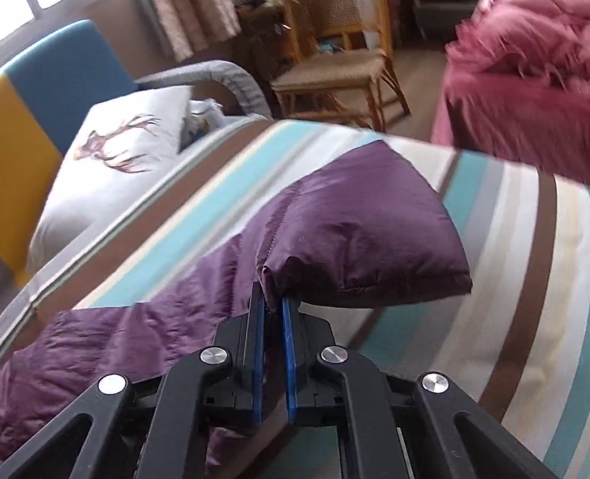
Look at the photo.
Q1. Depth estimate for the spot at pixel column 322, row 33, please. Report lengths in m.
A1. It's roughly 1.063 m from the lens.

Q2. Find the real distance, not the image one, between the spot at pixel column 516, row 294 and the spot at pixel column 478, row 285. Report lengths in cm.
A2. That's roughly 2.5 cm.

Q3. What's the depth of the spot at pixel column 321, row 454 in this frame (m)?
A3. Somewhere near 0.129 m.

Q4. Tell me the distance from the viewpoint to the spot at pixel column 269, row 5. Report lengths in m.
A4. The spot at pixel column 269, row 5 sits about 1.188 m away.

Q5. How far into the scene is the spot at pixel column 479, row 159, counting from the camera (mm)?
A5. It's 230 mm away.

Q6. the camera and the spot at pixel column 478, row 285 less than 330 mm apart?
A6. yes

